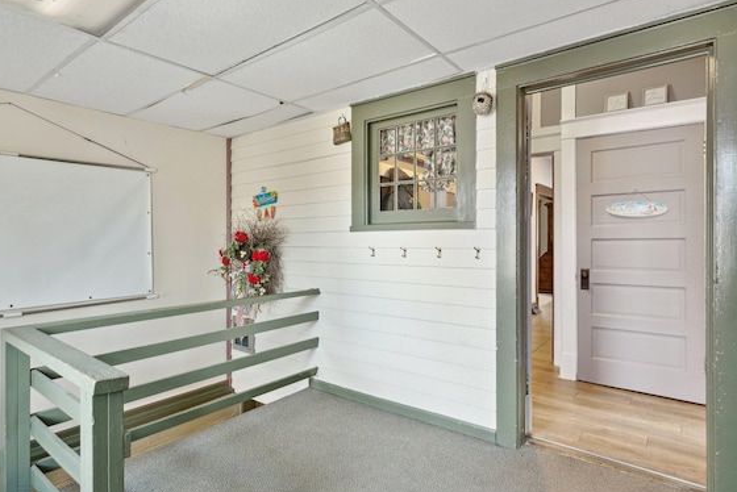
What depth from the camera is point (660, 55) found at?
81.6 inches

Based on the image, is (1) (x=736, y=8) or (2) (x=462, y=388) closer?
(1) (x=736, y=8)

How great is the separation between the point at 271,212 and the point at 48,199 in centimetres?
167

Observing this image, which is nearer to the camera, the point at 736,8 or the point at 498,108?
the point at 736,8

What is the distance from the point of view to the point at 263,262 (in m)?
3.57

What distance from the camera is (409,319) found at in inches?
116

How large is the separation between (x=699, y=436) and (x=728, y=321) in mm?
1327

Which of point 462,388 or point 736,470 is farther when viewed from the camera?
point 462,388

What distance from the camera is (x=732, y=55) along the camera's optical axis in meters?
1.88

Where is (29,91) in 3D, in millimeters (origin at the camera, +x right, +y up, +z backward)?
(-2340, 1067, -2756)

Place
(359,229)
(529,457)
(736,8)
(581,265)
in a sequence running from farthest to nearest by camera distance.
(581,265) → (359,229) → (529,457) → (736,8)

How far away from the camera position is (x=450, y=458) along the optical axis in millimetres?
2421

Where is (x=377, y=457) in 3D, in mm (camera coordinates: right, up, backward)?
(48, -1256, -2450)

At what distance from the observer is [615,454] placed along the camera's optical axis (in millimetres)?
2508

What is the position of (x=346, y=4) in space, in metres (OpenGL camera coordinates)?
(-0.10, 1.09, -1.84)

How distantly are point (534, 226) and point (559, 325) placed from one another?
3475mm

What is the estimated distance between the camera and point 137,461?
244cm

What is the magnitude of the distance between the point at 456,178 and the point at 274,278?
1934 mm

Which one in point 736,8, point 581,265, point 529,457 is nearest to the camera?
point 736,8

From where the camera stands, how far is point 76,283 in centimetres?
308

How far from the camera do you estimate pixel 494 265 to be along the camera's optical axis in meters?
2.57

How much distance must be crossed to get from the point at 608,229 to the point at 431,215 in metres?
1.82

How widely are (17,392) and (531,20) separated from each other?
305 centimetres
